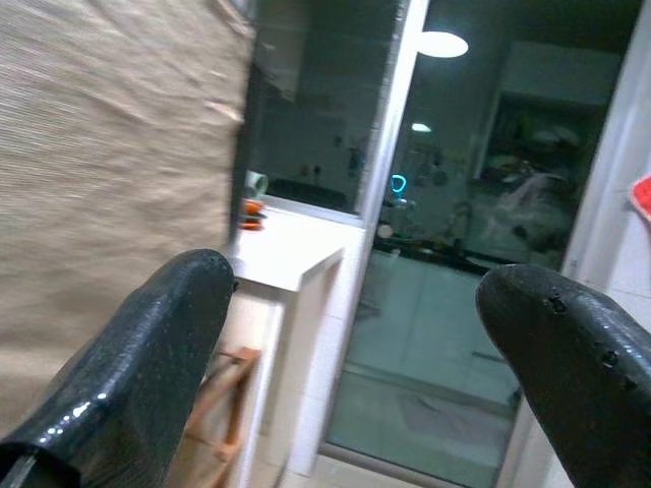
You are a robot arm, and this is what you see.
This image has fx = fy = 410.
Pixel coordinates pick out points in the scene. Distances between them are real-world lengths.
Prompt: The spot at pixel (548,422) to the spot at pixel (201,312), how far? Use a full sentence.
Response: Measured point to point, the spot at pixel (548,422) and the spot at pixel (201,312) are 7.1 cm apart.

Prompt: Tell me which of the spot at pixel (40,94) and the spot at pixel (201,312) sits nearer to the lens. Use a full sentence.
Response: Of the spot at pixel (201,312) and the spot at pixel (40,94), the one nearer the lens is the spot at pixel (201,312).

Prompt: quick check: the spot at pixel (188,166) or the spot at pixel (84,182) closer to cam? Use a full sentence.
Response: Of the spot at pixel (188,166) and the spot at pixel (84,182), the one in front from the camera's view is the spot at pixel (84,182).

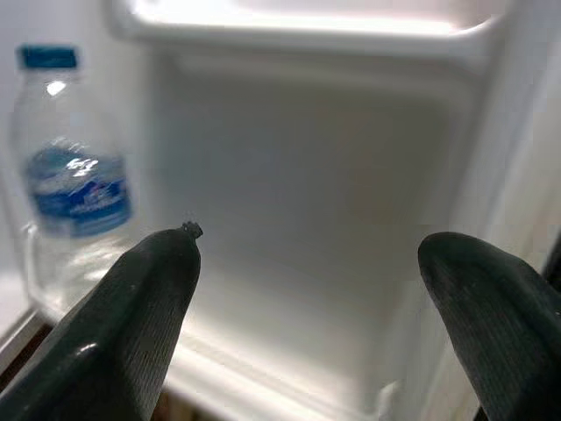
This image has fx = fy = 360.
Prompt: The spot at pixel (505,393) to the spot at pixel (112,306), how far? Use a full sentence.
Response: Measured point to point, the spot at pixel (505,393) and the spot at pixel (112,306) are 7.3 cm apart.

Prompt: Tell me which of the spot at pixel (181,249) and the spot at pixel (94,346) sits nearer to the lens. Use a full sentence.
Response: Of the spot at pixel (94,346) and the spot at pixel (181,249), the one nearer the lens is the spot at pixel (94,346).

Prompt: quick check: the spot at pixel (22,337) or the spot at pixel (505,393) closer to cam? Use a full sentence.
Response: Of the spot at pixel (22,337) and the spot at pixel (505,393), the one in front from the camera's view is the spot at pixel (505,393).

